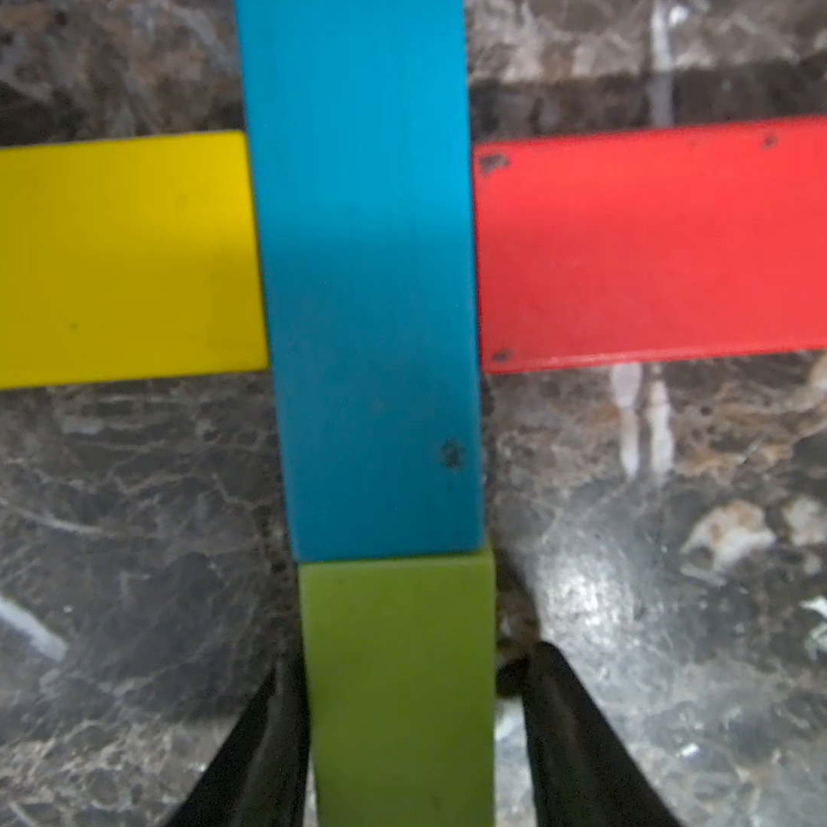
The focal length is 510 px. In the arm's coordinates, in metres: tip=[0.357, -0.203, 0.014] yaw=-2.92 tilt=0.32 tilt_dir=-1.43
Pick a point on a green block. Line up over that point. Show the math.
Green block: pixel (399, 724)
Going straight down, the gripper lands at: (410, 665)
Gap right in the picture ≈ -0.002 m
Gap up in the picture ≈ 0.001 m
Picture right, in the arm's axes = (cos(yaw), sin(yaw)) = (cos(-2.92), sin(-2.92)) = (-0.976, -0.220)
Picture up, in the arm's axes = (-sin(yaw), cos(yaw)) = (0.220, -0.976)
Move = gap right × picture right + gap up × picture up = -0.002 × (-0.976, -0.220) + 0.001 × (0.220, -0.976) = (0.002, -0.001) m
Goal = tip + move = (0.357, -0.203) + (0.002, -0.001) = (0.359, -0.204) m
Length of the move = √(0.002² + (-0.001)²) = 0.002 m
Lined up before the move (within 0.02 m)? 0.002 < 0.02, so yes
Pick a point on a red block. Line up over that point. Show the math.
Red block: pixel (695, 242)
Going straight down, the gripper lands at: (410, 665)
Gap right in the picture ≈ 0.038 m
Gap up in the picture ≈ 0.070 m
Picture right, in the arm's axes = (cos(yaw), sin(yaw)) = (cos(-2.92), sin(-2.92)) = (-0.976, -0.220)
Picture up, in the arm's axes = (-sin(yaw), cos(yaw)) = (0.220, -0.976)
Move = gap right × picture right + gap up × picture up = 0.038 × (-0.976, -0.220) + 0.070 × (0.220, -0.976) = (-0.022, -0.077) m
Goal = tip + move = (0.357, -0.203) + (-0.022, -0.077) = (0.335, -0.280) m
Length of the move = √((-0.022)² + (-0.077)²) = 0.080 m
Lined up before the move (within 0.02 m)? 0.080 ≥ 0.02, so no
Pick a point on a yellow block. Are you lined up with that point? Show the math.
Yellow block: pixel (31, 264)
Going straight down, the gripper lands at: (410, 665)
Gap right in the picture ≈ -0.051 m
Gap up in the picture ≈ 0.068 m
Picture right, in the arm's axes = (cos(yaw), sin(yaw)) = (cos(-2.92), sin(-2.92)) = (-0.976, -0.220)
Picture up, in the arm's axes = (-sin(yaw), cos(yaw)) = (0.220, -0.976)
Move = gap right × picture right + gap up × picture up = -0.051 × (-0.976, -0.220) + 0.068 × (0.220, -0.976) = (0.065, -0.055) m
Goal = tip + move = (0.357, -0.203) + (0.065, -0.055) = (0.422, -0.258) m
Length of the move = √(0.065² + (-0.055)²) = 0.085 m
Lined up (within 0.02 m)? 0.085 ≥ 0.02, so no
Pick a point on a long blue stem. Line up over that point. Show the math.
Long blue stem: pixel (365, 248)
Going straight down, the gripper lands at: (410, 665)
Gap right in the picture ≈ -0.006 m
Gap up in the picture ≈ 0.070 m
Picture right, in the arm's axes = (cos(yaw), sin(yaw)) = (cos(-2.92), sin(-2.92)) = (-0.976, -0.220)
Picture up, in the arm's axes = (-sin(yaw), cos(yaw)) = (0.220, -0.976)
Move = gap right × picture right + gap up × picture up = -0.006 × (-0.976, -0.220) + 0.070 × (0.220, -0.976) = (0.021, -0.067) m
Goal = tip + move = (0.357, -0.203) + (0.021, -0.067) = (0.378, -0.270) m
Length of the move = √(0.021² + (-0.067)²) = 0.070 m
Lined up before the move (within 0.02 m)? 0.070 ≥ 0.02, so no
